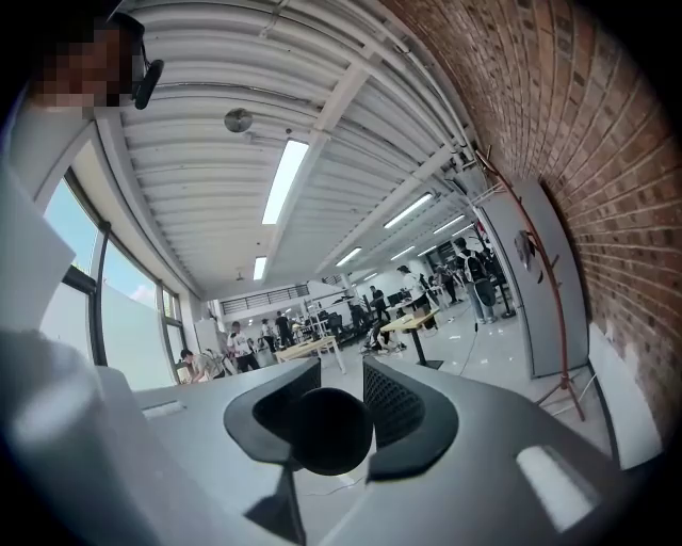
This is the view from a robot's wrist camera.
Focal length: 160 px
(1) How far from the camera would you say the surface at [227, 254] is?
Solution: That's 276.1 cm.
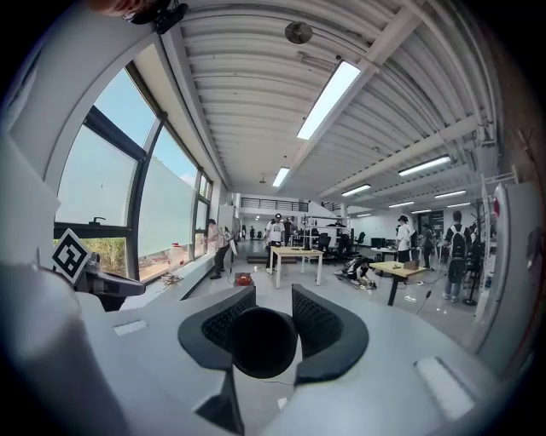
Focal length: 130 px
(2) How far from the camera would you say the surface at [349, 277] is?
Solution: That's 262.9 cm.
